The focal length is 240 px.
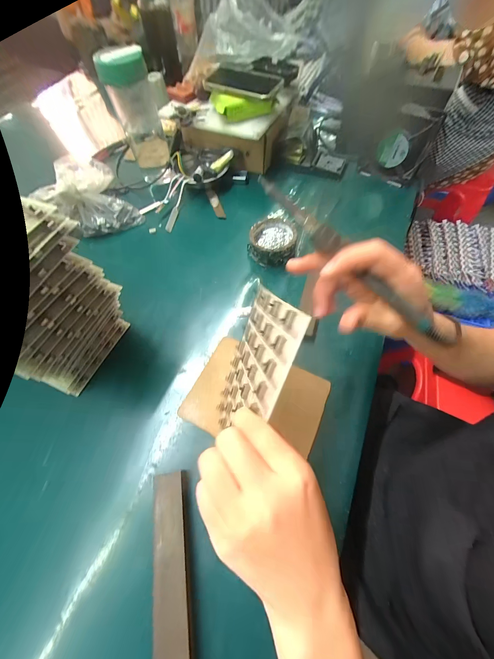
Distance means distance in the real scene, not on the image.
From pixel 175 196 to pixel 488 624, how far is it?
26.95 inches

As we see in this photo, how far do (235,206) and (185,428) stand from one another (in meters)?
0.48

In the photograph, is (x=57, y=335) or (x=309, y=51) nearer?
(x=57, y=335)

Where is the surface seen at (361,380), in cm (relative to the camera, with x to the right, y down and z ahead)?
(15.5, 6.9, 32.5)

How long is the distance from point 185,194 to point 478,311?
898mm

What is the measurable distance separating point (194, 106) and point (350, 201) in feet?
1.28

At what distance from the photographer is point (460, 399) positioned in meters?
0.51

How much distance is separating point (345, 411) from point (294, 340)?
0.663 feet

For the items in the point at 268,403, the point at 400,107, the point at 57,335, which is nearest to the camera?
the point at 268,403

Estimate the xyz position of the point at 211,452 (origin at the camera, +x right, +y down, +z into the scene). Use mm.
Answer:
(-24, 82, 160)

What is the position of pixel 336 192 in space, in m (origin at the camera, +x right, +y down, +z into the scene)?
(0.199, -0.303, 0.528)

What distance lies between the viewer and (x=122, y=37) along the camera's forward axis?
3.184 ft

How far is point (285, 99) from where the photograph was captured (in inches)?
20.47

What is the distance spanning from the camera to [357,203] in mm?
514

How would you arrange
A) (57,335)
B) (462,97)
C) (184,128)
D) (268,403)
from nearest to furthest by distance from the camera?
(268,403)
(57,335)
(184,128)
(462,97)

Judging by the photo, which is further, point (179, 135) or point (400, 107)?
point (179, 135)

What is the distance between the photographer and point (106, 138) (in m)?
0.83

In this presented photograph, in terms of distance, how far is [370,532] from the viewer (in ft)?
1.14

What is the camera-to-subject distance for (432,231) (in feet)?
2.80

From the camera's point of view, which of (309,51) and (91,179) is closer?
(91,179)

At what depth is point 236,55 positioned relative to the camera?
567 mm

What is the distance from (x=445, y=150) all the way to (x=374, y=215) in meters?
0.66

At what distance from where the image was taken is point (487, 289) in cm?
77.0
